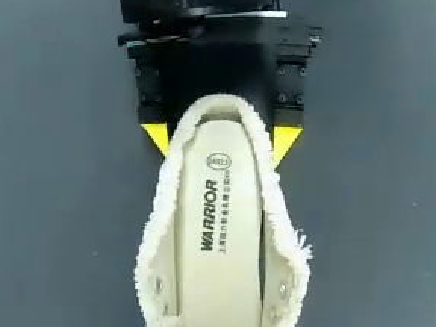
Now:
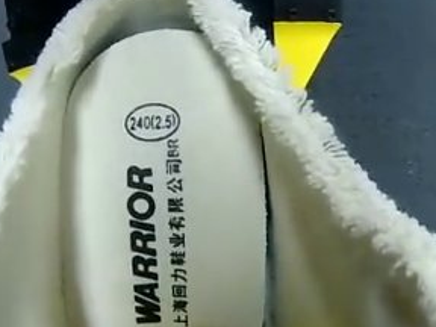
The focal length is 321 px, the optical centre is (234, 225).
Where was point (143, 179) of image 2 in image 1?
[212, 185]
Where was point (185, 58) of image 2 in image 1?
[235, 135]
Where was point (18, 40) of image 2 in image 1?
[146, 109]
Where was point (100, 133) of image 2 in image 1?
[196, 164]
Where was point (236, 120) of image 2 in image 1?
[252, 166]
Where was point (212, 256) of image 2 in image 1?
[239, 217]
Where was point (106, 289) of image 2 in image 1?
[195, 228]
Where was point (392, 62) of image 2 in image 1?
[337, 127]
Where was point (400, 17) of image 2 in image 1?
[349, 97]
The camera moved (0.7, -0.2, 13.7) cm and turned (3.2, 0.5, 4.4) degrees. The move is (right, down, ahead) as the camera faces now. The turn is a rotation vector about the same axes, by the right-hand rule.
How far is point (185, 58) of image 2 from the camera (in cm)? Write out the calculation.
In image 1: (235, 135)
Lens distortion: too large to triangulate
Depth by eye ≈ 7.7 cm
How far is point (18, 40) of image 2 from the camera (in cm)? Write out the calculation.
In image 1: (146, 109)
Lens distortion: too large to triangulate
Depth by eye ≈ 8.2 cm
